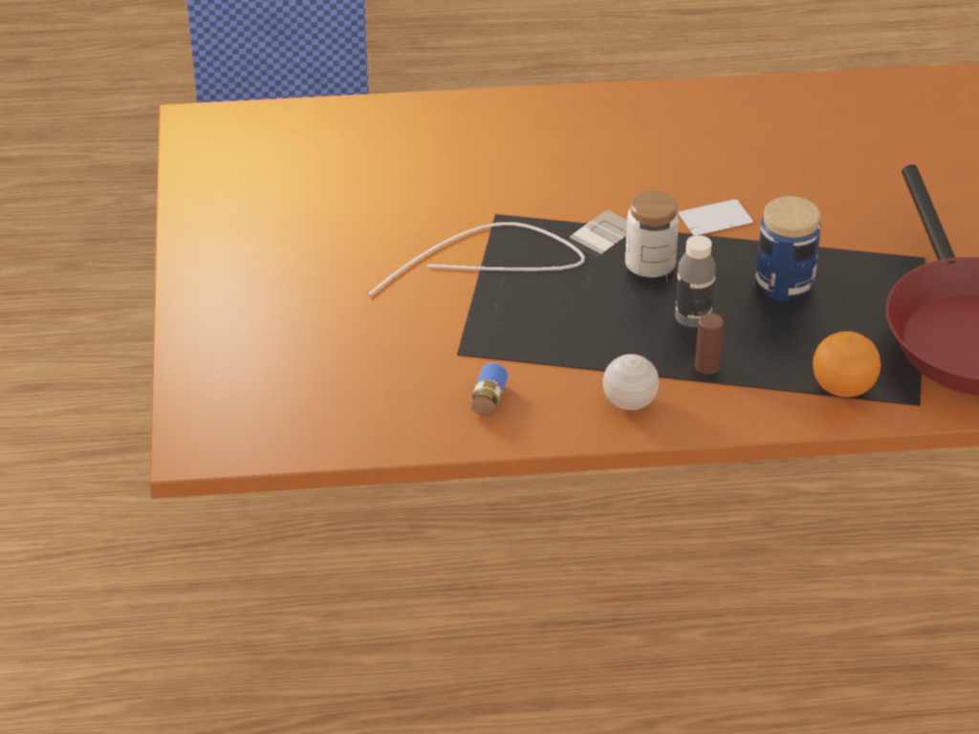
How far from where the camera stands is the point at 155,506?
3.85m

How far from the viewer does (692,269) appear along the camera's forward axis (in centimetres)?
279.7

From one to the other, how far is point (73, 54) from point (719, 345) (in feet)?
8.27

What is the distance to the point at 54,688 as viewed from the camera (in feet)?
11.61

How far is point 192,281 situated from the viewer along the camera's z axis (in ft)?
9.59

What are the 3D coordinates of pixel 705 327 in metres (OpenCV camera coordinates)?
(0.260, -0.048, 2.737)

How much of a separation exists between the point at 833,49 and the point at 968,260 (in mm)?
2104

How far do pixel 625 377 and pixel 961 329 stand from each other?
0.46 m

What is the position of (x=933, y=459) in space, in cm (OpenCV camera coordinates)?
(77.0, 16.0, 393.5)

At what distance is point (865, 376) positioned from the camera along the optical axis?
2.71 meters

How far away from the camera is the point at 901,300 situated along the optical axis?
2.85m

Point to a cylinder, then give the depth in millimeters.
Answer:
[708,343], 2750 millimeters

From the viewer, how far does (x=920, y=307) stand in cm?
287.5

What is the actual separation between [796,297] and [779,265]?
5.8cm

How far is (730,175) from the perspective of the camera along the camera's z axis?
309.9cm

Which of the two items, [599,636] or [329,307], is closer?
[329,307]

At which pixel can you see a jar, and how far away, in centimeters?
(788, 248), 282.7 centimeters

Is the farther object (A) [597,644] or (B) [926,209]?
(A) [597,644]

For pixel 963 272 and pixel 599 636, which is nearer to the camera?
pixel 963 272
